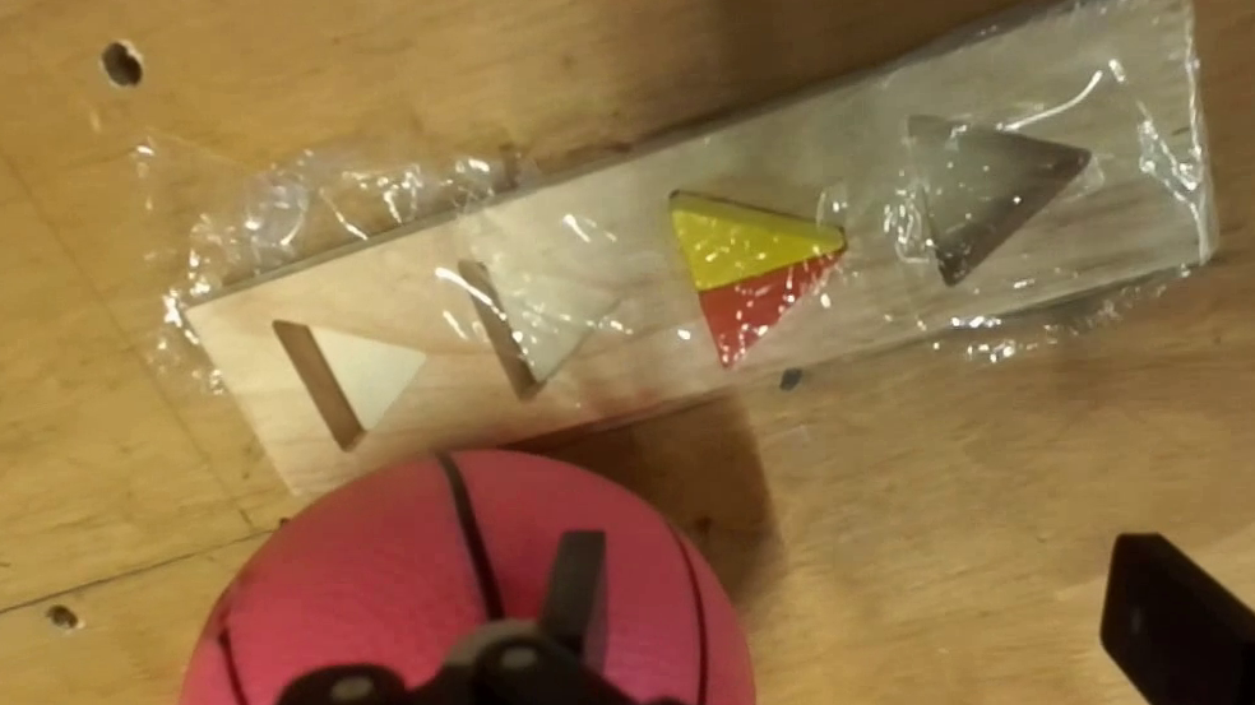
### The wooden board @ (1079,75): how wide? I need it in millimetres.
It's about 52mm across.

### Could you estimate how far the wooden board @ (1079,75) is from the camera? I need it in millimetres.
172mm or so.

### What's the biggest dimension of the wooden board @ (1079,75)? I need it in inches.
Approximately 8.4in.

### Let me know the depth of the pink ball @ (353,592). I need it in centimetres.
Approximately 17.1cm.

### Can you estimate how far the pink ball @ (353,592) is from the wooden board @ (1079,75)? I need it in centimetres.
Roughly 16.3cm in a straight line.

